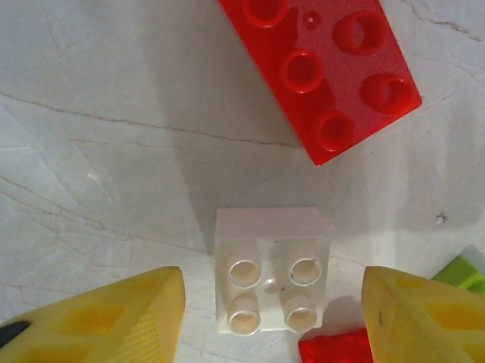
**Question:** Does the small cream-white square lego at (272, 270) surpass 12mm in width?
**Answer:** yes

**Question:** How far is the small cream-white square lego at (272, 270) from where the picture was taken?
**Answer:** ~9cm

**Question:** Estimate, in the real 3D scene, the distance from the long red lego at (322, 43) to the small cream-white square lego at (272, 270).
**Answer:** ~6cm

